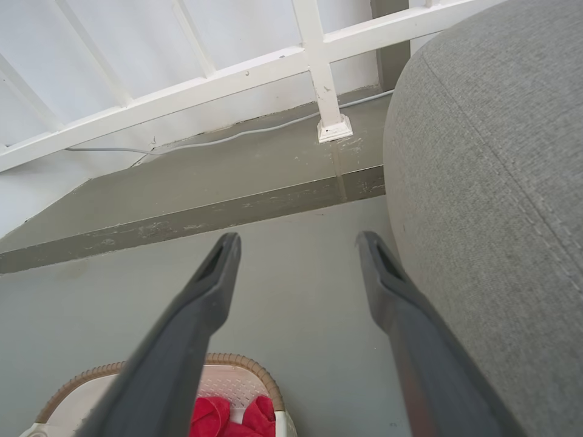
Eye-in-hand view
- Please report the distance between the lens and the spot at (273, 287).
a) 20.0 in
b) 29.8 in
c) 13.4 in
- a)
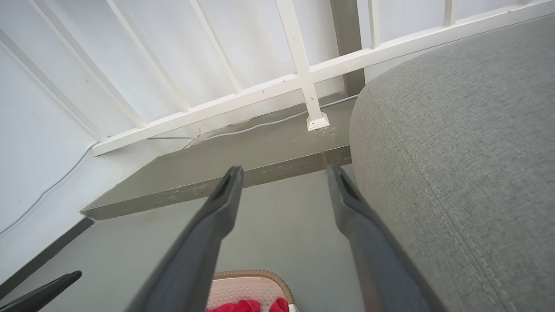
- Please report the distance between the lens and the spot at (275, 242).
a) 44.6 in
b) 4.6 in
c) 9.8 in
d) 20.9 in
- d)
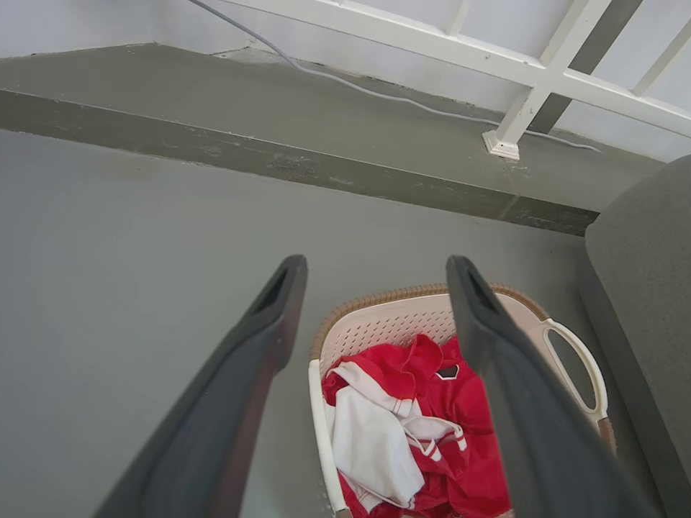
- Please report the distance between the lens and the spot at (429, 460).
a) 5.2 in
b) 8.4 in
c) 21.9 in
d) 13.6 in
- d)
